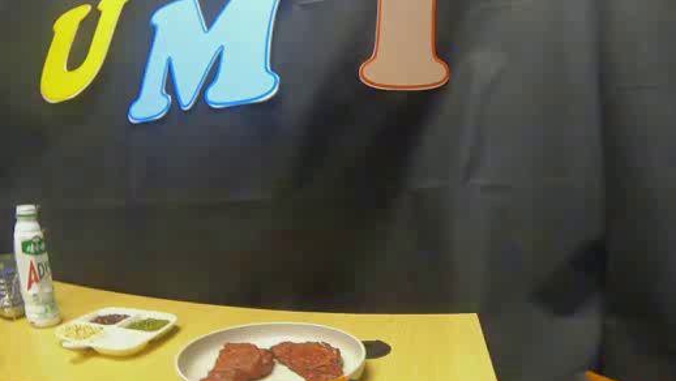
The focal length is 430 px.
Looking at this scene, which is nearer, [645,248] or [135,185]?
[645,248]

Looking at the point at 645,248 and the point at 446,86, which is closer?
the point at 645,248

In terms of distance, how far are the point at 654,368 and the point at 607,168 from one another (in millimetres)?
379

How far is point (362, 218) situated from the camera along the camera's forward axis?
2.143 feet

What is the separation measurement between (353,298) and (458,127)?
34.2 cm

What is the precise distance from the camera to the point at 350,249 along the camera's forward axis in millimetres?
657

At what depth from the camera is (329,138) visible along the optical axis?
66.9 centimetres

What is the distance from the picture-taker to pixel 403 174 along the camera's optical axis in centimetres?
63.4

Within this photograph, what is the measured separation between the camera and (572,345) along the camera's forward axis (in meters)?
0.549

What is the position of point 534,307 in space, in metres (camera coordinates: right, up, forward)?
(0.286, -0.203, 0.568)

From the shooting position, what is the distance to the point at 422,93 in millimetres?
636

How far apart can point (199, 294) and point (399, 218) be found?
1.315ft

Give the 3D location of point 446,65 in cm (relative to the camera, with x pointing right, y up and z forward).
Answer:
(16.0, 22.7, 63.2)

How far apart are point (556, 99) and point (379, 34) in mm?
309

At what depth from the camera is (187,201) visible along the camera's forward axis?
2.450 ft

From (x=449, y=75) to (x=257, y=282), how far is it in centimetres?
49.3

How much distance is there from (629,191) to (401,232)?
351mm

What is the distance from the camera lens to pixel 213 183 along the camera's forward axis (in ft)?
2.402

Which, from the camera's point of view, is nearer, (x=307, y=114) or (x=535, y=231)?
(x=535, y=231)

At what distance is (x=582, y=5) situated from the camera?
0.529 metres

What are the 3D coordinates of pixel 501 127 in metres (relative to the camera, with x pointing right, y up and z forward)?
(0.238, 0.111, 0.594)
